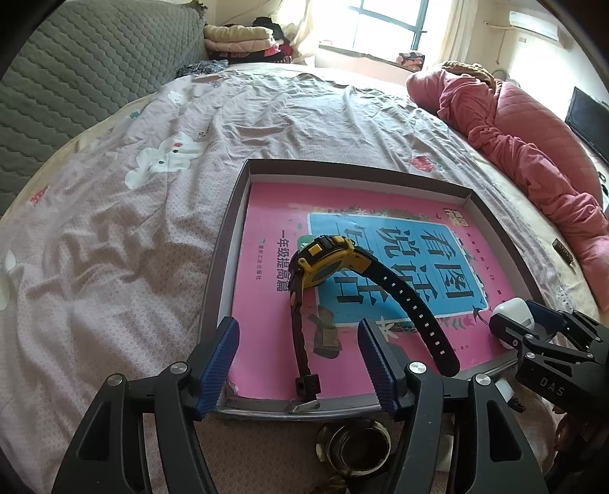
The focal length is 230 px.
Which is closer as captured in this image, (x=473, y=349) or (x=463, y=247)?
(x=473, y=349)

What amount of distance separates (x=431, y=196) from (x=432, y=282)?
14.4cm

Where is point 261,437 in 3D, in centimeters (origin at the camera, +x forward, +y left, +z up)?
(10.3, 2.2, -9.9)

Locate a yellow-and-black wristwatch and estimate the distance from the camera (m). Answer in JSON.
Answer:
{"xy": [327, 262], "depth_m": 0.140}

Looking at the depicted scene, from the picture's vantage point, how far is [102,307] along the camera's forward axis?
0.438 ft

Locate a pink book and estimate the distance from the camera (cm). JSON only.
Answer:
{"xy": [266, 304], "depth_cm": 15.5}

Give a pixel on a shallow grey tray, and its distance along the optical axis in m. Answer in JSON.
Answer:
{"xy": [228, 243], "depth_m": 0.164}

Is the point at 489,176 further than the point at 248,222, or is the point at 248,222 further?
the point at 489,176

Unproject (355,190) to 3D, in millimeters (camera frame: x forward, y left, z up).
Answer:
(253, -62, 80)

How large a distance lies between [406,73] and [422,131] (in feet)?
8.308

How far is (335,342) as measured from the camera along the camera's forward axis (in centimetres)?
14.3

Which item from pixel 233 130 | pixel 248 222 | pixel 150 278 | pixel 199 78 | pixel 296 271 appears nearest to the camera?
pixel 296 271

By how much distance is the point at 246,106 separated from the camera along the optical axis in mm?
411

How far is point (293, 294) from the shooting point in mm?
137

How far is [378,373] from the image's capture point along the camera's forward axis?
0.252ft

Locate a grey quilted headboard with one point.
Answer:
(76,76)

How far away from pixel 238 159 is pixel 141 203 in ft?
0.465

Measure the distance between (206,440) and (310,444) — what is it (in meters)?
0.059

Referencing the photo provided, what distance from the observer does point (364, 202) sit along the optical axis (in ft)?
0.792

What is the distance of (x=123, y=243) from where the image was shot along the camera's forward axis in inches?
6.86

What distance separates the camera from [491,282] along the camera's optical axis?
0.189 m
